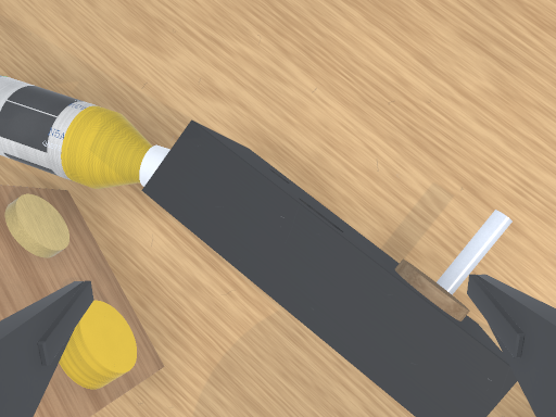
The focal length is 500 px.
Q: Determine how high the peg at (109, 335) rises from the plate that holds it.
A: 0.020 metres
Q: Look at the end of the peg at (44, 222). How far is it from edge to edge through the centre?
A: 0.043 metres
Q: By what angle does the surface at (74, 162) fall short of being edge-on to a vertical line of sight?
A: 62°
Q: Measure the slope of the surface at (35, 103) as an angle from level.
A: 35°
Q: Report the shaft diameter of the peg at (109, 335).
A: 0.048 metres
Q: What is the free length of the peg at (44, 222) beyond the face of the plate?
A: 0.009 metres
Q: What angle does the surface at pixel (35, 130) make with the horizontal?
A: 3°
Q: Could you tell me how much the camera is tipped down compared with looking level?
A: 78°
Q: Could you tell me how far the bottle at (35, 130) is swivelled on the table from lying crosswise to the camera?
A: 19°
